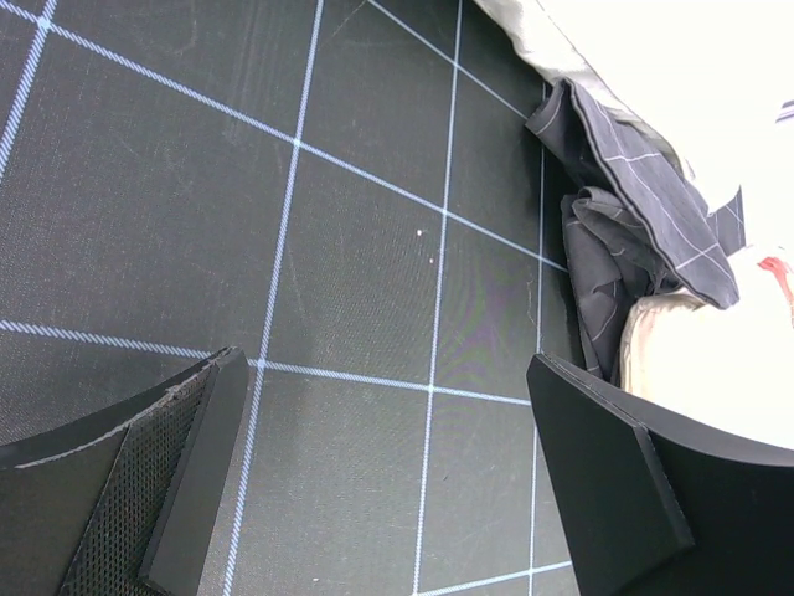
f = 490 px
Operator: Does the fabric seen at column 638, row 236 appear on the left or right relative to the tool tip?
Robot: Right
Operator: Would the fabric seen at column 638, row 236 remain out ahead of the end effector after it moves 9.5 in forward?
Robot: No
